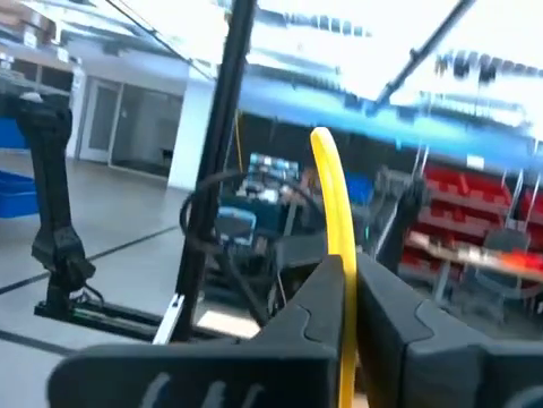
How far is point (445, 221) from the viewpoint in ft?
12.41

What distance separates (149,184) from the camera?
544.1cm

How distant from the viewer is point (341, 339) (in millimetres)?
71

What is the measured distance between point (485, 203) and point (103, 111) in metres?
4.98

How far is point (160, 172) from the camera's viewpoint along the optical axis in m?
5.28

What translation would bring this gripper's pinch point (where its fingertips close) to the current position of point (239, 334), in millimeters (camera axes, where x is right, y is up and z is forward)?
(-86, -254, 666)

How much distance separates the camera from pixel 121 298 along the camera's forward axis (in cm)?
261.2

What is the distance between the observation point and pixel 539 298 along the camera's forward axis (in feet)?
10.52

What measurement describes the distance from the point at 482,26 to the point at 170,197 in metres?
4.41

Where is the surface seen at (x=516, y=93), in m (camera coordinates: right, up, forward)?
(2.707, 1.222, 3.791)

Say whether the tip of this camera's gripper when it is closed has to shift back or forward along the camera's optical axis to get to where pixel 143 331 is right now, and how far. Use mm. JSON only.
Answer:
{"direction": "forward", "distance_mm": 602}

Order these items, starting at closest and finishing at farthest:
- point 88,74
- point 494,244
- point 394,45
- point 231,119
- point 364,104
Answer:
point 231,119 < point 494,244 < point 394,45 < point 364,104 < point 88,74

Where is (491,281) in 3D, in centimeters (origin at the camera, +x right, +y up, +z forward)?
(208.1, -73.4, 326.1)

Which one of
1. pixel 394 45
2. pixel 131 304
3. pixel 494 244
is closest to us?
pixel 131 304

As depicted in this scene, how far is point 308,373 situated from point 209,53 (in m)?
5.33

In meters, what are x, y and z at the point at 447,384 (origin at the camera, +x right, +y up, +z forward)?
(0.021, -0.022, 0.042)

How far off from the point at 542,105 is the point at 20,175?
5479 millimetres

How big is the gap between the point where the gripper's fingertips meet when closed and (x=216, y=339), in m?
0.68

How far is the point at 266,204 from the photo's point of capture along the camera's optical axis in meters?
2.68

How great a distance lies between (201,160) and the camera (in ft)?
2.15

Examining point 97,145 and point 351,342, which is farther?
point 97,145

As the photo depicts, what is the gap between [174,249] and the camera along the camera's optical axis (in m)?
3.75

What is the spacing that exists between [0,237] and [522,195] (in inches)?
204.47

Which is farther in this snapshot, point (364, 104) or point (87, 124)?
point (87, 124)

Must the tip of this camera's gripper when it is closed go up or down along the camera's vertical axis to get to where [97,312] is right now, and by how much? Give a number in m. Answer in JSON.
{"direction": "down", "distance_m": 0.193}

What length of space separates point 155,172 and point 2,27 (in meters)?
2.59
